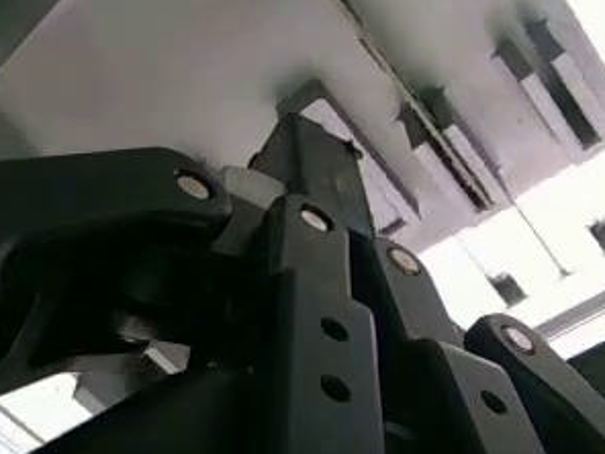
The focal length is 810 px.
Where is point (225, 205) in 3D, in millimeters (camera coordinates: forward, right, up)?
(119, -11, 3)

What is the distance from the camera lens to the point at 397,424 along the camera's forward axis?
104 mm

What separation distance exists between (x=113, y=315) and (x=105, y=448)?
38mm

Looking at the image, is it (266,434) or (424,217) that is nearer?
(266,434)

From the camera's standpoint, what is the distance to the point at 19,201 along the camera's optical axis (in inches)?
3.71

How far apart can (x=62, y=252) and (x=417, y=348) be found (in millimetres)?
47

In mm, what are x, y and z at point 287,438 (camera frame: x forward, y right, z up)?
(75, -1, -19)

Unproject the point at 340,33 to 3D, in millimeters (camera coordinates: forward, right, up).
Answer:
(247, 11, 59)

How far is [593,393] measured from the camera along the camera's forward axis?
119 mm

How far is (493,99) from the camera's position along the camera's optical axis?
0.26 metres

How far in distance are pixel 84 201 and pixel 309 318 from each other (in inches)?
1.25

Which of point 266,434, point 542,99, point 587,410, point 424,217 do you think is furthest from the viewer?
point 424,217

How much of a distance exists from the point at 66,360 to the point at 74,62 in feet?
0.54

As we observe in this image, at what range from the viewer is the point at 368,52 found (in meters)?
0.25

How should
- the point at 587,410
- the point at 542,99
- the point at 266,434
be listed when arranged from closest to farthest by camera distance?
the point at 266,434, the point at 587,410, the point at 542,99

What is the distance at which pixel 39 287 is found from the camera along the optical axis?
9.8 centimetres

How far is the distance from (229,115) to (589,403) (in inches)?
6.65

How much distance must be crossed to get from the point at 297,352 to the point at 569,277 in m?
0.24

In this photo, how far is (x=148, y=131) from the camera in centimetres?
26.2

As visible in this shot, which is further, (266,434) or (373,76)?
(373,76)

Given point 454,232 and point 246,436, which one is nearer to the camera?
point 246,436

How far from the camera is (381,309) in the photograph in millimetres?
119

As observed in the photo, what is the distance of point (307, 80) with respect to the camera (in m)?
0.25
